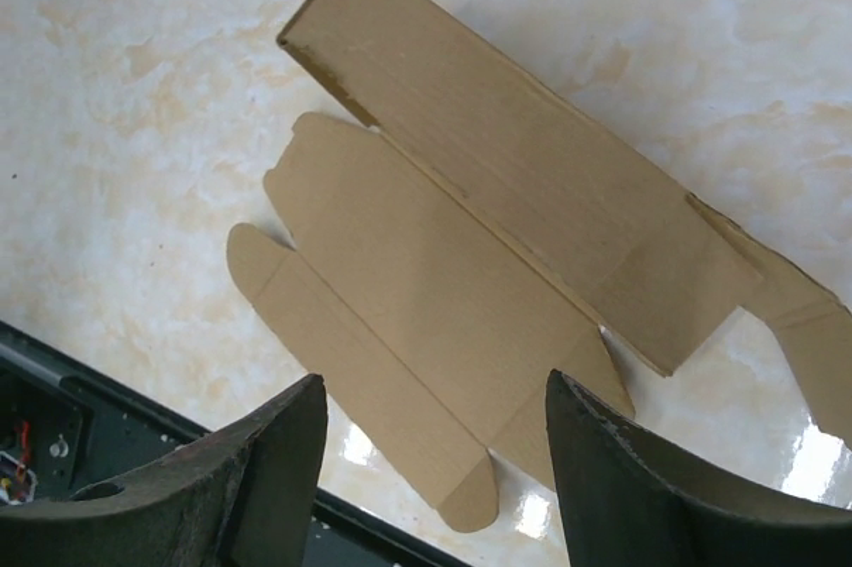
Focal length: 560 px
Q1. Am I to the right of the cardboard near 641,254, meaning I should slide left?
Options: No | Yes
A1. No

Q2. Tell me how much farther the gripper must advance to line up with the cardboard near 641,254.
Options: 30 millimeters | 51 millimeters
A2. 51 millimeters

